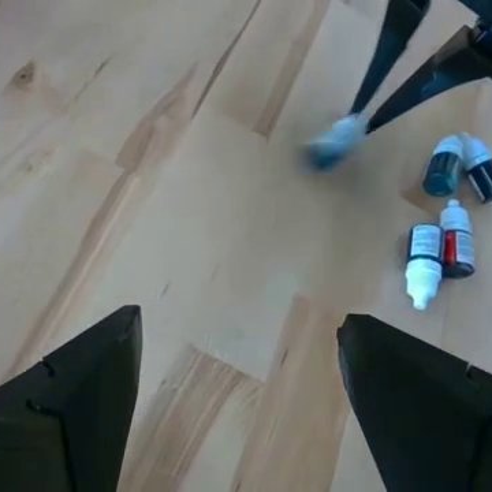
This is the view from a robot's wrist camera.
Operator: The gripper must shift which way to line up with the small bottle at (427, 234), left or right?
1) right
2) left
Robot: 1
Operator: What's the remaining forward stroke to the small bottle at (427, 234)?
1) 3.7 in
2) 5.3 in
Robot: 2
